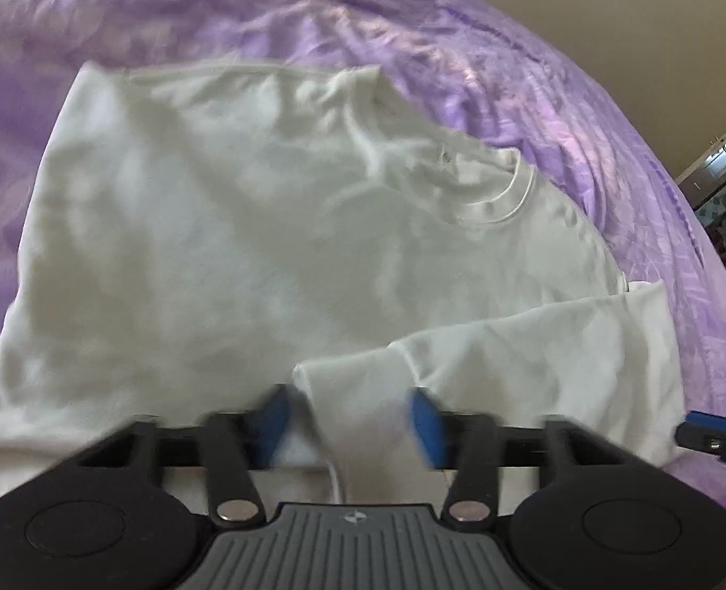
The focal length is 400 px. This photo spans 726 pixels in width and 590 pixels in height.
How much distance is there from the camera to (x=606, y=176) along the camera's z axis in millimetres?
498

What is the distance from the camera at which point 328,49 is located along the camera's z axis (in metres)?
0.30

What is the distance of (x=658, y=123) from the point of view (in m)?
1.75

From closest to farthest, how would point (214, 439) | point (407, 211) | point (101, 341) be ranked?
point (214, 439), point (101, 341), point (407, 211)

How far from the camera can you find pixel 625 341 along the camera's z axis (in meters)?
0.27

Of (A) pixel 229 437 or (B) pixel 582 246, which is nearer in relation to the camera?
(A) pixel 229 437

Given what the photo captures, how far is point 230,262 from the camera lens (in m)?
0.18

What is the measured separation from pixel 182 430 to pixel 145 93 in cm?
21.0

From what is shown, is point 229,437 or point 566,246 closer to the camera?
point 229,437

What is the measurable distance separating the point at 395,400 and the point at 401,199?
5.51 inches

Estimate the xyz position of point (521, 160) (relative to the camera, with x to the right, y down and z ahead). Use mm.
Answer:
(157, -134, 354)

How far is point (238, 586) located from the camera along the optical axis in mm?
42

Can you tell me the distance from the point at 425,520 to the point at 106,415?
0.395 feet

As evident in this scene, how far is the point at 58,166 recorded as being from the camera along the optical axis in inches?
5.79

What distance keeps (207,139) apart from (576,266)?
1.049ft

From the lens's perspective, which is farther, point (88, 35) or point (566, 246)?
point (566, 246)

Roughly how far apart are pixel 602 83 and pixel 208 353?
2296 mm

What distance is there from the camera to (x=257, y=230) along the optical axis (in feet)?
0.62

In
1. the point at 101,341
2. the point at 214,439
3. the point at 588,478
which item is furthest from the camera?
the point at 101,341

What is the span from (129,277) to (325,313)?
9.4cm

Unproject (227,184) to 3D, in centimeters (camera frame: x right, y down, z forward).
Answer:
(-7.0, -5.8, 19.2)

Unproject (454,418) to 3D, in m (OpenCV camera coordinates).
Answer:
(0.025, 0.034, 0.103)

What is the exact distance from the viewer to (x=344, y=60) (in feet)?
0.97
